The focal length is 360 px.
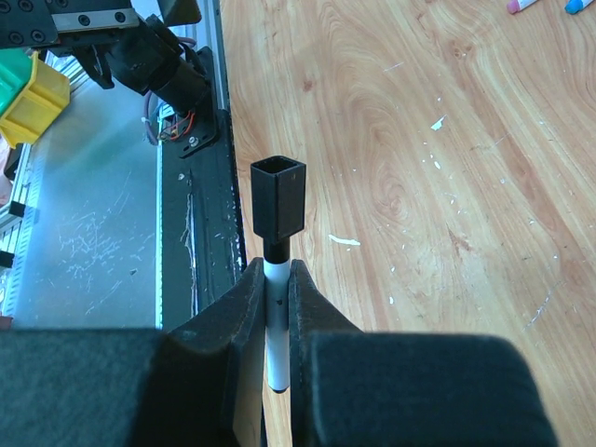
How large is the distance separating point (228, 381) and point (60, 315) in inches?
23.08

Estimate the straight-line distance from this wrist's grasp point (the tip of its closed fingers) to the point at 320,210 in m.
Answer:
0.220

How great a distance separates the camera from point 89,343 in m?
0.034

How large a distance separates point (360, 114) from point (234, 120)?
185mm

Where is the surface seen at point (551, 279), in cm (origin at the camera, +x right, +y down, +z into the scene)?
(17.7, 4.1, 24.8)

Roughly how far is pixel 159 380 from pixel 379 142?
349mm

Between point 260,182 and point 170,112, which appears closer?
point 260,182

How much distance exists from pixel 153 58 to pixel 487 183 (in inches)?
15.25

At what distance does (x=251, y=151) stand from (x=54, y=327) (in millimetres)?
390

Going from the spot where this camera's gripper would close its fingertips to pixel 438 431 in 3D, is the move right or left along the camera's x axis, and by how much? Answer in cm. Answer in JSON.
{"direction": "right", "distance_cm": 1.8}

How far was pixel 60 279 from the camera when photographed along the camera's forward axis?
561mm

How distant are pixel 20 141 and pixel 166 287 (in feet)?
2.104

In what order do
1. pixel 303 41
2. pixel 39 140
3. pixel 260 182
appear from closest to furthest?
pixel 260 182 → pixel 303 41 → pixel 39 140

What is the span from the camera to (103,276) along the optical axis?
1.656 feet

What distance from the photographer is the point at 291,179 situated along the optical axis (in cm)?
10.3

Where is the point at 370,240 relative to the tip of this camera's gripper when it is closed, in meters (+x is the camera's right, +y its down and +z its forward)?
(0.074, -0.002, 0.177)

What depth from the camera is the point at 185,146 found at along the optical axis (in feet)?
1.666

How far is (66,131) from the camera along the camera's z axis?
29.78 inches

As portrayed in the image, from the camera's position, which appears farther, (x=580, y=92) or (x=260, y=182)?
(x=580, y=92)

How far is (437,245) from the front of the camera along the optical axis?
295 mm

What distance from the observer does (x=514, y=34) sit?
32.5 centimetres

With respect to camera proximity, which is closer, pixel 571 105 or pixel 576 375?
pixel 576 375

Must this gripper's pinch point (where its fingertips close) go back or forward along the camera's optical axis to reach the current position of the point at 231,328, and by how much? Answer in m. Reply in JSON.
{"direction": "back", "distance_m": 0.069}

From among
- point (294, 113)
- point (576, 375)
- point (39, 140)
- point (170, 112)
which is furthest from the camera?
point (39, 140)

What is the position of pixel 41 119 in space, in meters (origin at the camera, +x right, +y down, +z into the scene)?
(-0.557, -0.222, 0.786)

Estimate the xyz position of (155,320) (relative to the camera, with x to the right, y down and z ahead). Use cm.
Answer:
(-16.4, 11.7, 42.2)

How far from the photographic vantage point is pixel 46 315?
0.544 metres
